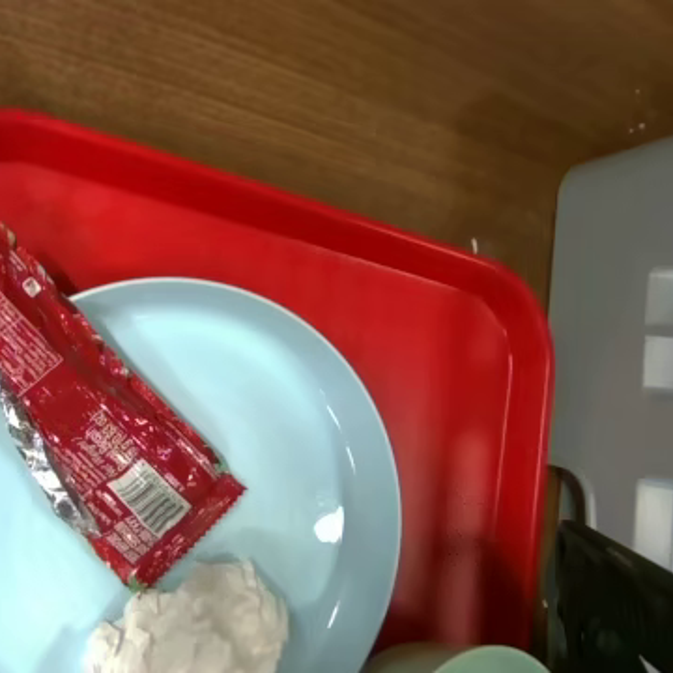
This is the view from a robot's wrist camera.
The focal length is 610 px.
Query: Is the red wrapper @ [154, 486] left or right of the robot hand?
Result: left
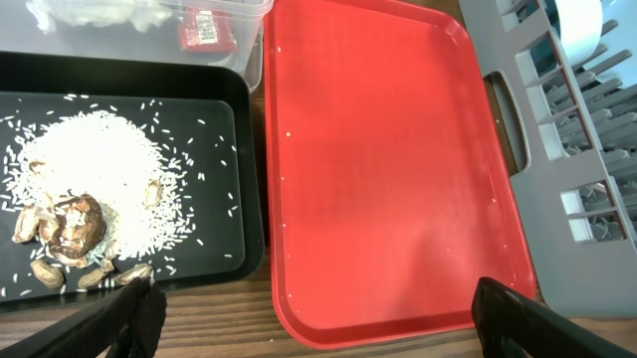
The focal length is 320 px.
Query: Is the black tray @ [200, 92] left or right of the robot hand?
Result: left
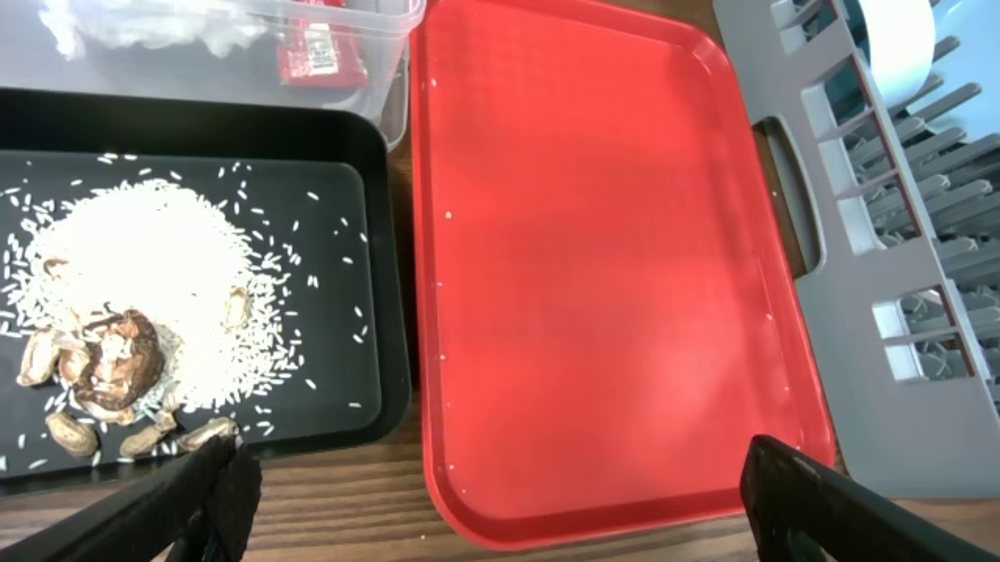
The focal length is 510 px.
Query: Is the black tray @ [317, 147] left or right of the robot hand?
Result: left
